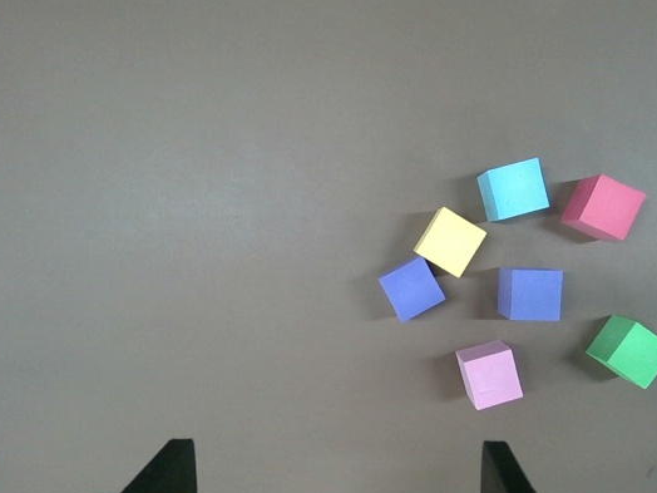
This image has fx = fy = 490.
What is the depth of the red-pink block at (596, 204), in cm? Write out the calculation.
Actual size ≈ 7.6 cm
Edges: (574, 194), (633, 221)
Size in pixels = √((633 - 574)² + (221 - 194)²) = 65 px
Depth = focal length × actual size / size in pixels = 490 × 7.6 / 65 = 57.3 cm
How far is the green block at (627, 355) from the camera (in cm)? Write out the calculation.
Actual size ≈ 6.2 cm
Edges: (616, 372), (645, 329)
Size in pixels = √((645 - 616)² + (372 - 329)²) = 52 px
Depth = focal length × actual size / size in pixels = 490 × 6.2 / 52 = 58.4 cm
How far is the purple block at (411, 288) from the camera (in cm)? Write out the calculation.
Actual size ≈ 6.0 cm
Edges: (400, 266), (423, 310)
Size in pixels = √((423 - 400)² + (310 - 266)²) = 50 px
Depth = focal length × actual size / size in pixels = 490 × 6.0 / 50 = 58.8 cm
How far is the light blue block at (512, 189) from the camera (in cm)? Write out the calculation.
Actual size ≈ 5.9 cm
Edges: (507, 166), (519, 215)
Size in pixels = √((519 - 507)² + (215 - 166)²) = 50 px
Depth = focal length × actual size / size in pixels = 490 × 5.9 / 50 = 57.8 cm
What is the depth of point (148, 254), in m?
0.640
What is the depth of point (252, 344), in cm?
64.9
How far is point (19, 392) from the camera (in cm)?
65.8
